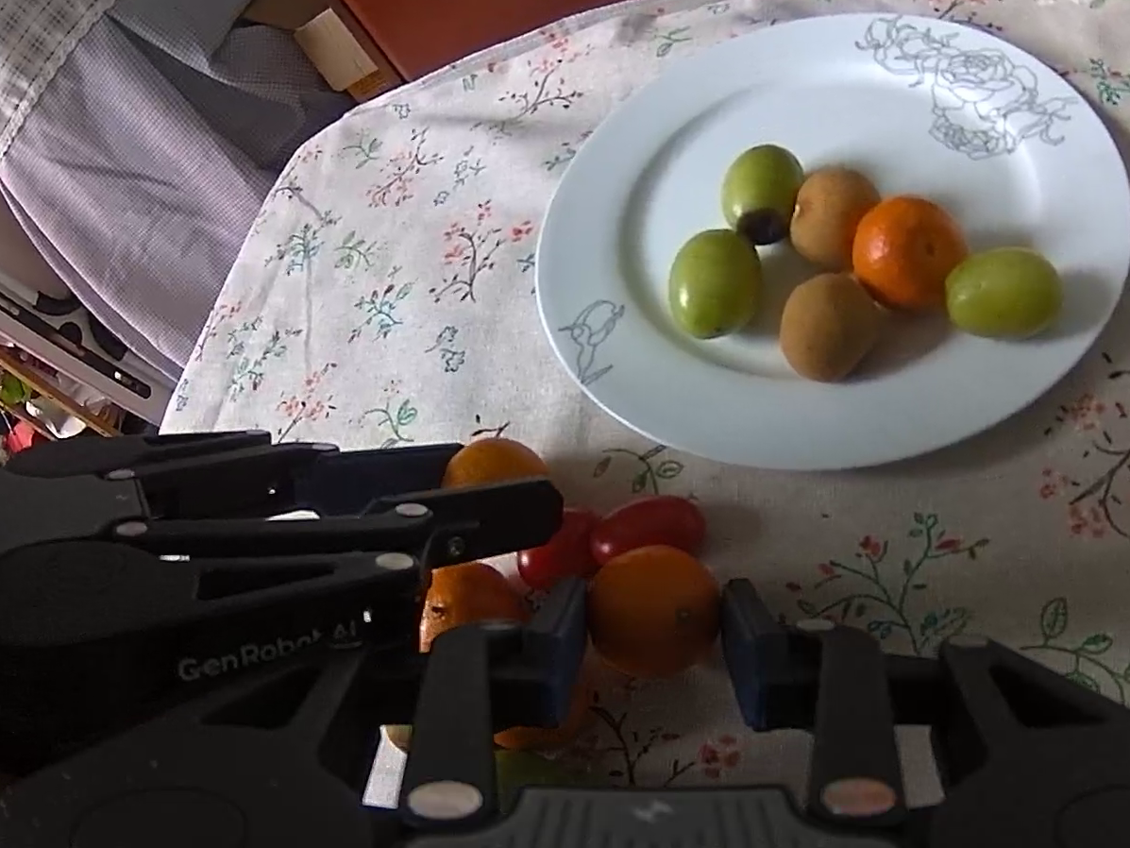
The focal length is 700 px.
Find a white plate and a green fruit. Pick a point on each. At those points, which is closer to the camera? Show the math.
White plate: pixel (940, 110), depth ~ 22.4 cm
Green fruit: pixel (715, 272), depth ~ 19.7 cm
Depths: 19.7 < 22.4
Closer to the camera: green fruit
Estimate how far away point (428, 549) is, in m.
0.149
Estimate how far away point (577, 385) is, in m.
0.234
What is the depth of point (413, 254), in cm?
31.1
